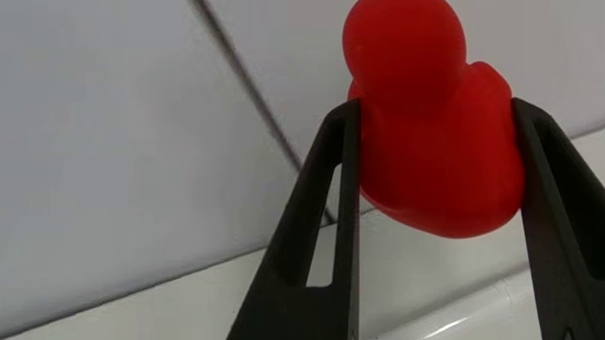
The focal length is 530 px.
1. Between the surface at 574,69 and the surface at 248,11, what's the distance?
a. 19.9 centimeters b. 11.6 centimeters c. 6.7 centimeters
a
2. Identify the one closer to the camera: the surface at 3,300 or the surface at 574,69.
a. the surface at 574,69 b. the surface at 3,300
a
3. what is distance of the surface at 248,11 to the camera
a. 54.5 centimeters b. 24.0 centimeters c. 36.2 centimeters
b
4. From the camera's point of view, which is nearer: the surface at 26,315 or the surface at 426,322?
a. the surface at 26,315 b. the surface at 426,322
b
